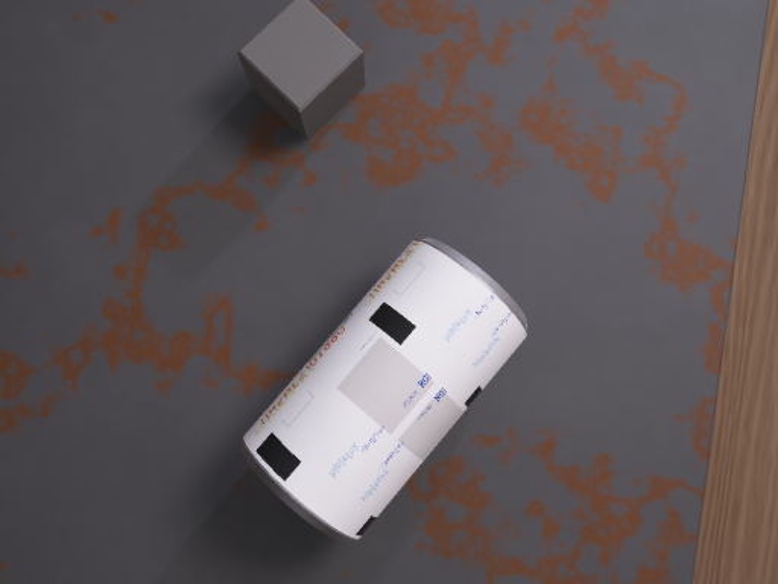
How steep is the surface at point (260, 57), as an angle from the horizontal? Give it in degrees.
1 degree
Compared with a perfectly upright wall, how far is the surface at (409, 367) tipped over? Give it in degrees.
86 degrees
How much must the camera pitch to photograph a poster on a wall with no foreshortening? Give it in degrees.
82 degrees
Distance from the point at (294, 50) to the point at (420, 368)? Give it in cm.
15.7 centimeters
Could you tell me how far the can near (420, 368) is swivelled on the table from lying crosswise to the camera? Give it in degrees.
50 degrees
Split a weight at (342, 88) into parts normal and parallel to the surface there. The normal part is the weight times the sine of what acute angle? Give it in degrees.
0 degrees
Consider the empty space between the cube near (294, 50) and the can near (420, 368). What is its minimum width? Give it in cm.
7.7 centimeters
